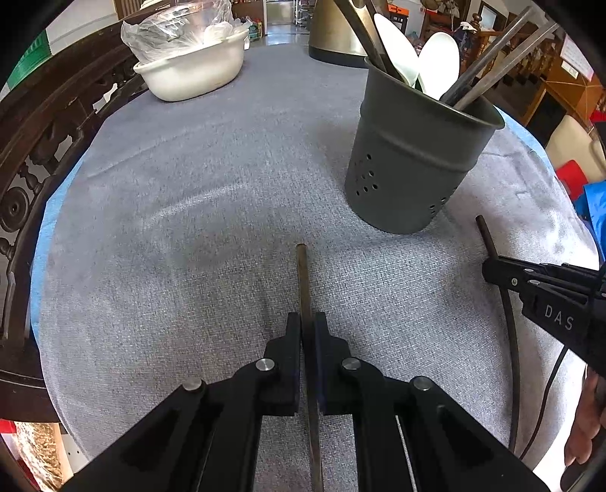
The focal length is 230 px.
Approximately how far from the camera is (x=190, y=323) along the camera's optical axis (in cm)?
12.3

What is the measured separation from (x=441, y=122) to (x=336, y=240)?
97 mm

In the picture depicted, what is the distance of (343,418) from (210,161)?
0.712 feet

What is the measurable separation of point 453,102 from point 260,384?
0.549 ft

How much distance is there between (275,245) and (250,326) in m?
0.052

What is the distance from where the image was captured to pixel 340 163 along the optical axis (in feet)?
0.592

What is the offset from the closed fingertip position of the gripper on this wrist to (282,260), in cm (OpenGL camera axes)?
(-1.2, 3.4, -1.1)

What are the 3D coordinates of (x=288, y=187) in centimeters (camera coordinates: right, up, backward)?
(-1.1, 5.4, -16.7)

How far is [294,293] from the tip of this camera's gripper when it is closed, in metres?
0.016

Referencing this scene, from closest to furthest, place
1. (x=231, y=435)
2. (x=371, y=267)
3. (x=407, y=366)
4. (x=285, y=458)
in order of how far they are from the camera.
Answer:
(x=231, y=435) → (x=285, y=458) → (x=407, y=366) → (x=371, y=267)

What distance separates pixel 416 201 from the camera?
121 millimetres

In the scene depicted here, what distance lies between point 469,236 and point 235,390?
192 mm

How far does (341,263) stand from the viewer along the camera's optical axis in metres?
0.142

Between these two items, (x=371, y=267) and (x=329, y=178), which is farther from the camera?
(x=329, y=178)

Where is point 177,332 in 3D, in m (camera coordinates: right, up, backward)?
(-0.075, -0.044, -0.120)

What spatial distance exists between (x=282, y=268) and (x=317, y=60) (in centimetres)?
41.5

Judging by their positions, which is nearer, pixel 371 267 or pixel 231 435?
pixel 231 435

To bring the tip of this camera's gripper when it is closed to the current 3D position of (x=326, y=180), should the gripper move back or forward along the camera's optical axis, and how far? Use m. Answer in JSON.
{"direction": "forward", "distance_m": 0.041}

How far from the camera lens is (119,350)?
0.111 metres

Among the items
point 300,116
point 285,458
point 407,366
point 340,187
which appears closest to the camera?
point 285,458

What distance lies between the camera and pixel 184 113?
0.225 metres

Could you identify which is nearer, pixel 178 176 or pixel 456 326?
pixel 456 326

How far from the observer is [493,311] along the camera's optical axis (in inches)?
5.07

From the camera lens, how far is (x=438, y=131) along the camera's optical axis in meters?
0.076

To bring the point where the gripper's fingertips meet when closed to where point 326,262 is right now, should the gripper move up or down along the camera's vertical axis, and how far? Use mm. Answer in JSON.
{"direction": "up", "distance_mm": 33}

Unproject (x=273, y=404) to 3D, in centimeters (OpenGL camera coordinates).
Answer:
(-1.0, -4.7, -6.4)

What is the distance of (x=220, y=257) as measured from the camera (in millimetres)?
141
